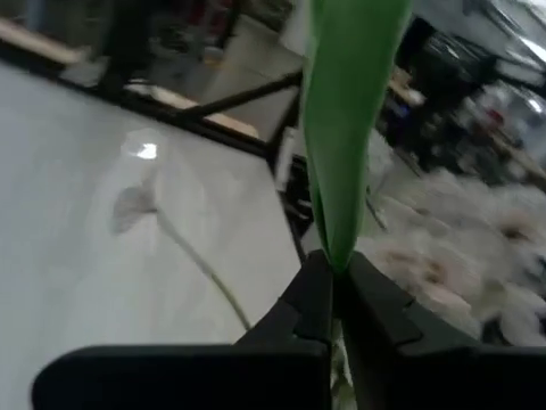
**Question:** What is the distance between the camera and point (275, 152)?
**Answer:** 34.8 inches.

**Question:** Okay, point (283, 203) versus point (259, 273): which one's closer to the camera?
**Answer:** Point (259, 273).

**Question:** i need the depth for point (331, 264)
**Answer:** 3.7 inches.

**Question:** How far does point (137, 185) lie from the point of view of this shot?
**Answer:** 23.4 inches.

**Question:** How far apart, point to point, are point (146, 174) and point (331, 264)?
**Answer:** 23.0 inches.

